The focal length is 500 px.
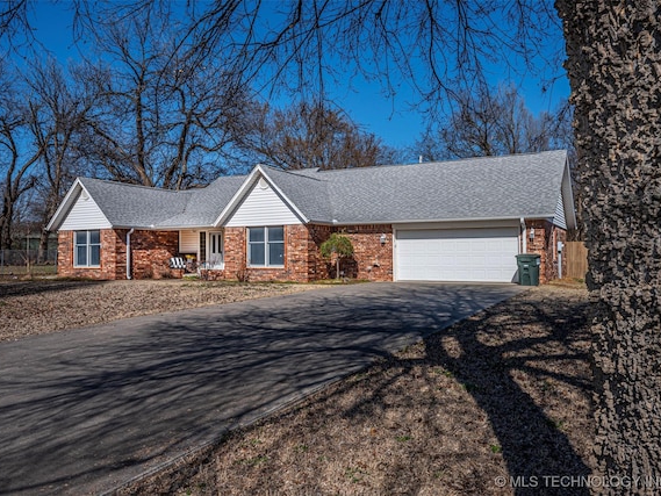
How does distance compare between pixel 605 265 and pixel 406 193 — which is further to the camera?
pixel 406 193

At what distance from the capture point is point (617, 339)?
152cm

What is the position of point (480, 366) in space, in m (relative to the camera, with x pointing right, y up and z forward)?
(1.78, -1.41, 5.88)

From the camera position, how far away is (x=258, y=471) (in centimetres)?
345

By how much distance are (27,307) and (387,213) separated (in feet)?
43.7

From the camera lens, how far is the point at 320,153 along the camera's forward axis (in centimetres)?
3676

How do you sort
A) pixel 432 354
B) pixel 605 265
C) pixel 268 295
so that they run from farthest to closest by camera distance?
pixel 268 295 > pixel 432 354 > pixel 605 265

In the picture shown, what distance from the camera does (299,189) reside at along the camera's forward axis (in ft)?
72.6

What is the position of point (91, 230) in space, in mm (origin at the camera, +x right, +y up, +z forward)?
(-11528, 842, 24063)

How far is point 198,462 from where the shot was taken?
361cm

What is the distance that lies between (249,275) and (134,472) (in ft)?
59.9

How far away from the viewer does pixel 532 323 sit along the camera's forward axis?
353 inches

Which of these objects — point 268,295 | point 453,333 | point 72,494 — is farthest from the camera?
point 268,295

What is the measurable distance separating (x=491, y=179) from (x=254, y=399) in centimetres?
1818

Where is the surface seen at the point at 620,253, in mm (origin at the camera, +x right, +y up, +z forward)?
(885, -18, 1504)

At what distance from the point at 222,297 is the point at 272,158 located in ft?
77.1

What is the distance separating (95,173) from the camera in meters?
36.9

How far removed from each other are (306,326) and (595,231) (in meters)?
8.05

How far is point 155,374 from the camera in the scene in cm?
611

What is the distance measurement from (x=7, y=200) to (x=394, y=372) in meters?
41.8

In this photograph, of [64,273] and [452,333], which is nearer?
[452,333]

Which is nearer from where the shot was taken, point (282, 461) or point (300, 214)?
point (282, 461)

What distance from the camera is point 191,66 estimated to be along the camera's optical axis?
4.50 metres
